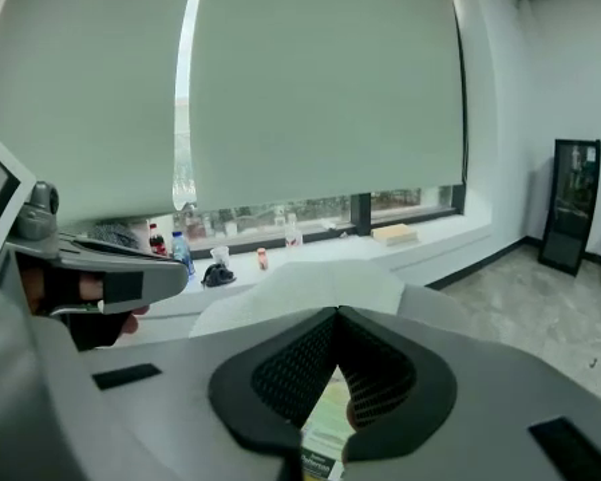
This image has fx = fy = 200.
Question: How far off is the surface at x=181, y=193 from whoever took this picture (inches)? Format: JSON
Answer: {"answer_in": 31.6}

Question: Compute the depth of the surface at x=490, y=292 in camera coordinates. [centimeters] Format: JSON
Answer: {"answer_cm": 94.0}

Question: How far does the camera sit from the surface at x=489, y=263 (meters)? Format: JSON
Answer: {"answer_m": 1.196}

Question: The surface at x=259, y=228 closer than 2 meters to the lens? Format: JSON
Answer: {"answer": true}

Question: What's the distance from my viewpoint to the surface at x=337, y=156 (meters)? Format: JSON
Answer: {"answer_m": 0.897}

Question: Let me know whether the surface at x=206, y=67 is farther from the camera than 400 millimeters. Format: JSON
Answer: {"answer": true}

